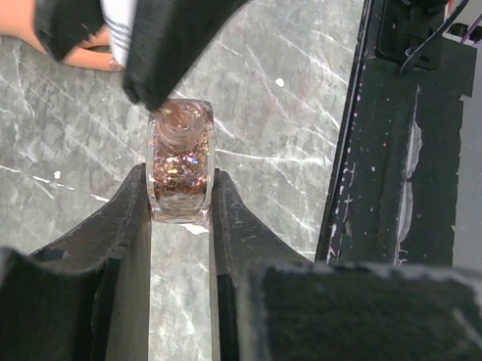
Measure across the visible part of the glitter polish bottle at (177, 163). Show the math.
Physical span ≈ 2.0 cm
Opposite edges: (145, 163), (213, 163)
Span in pixels = 213 - 145 = 68 px
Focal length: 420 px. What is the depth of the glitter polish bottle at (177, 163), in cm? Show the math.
Depth = focal length * physical span / span in pixels = 420 * 2.0 / 68 = 12.4 cm
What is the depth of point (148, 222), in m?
0.10
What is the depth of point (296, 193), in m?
0.41
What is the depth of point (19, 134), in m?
0.41
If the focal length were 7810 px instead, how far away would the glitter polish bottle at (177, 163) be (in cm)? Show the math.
Depth = focal length * physical span / span in pixels = 7810 * 2.0 / 68 = 229.7 cm
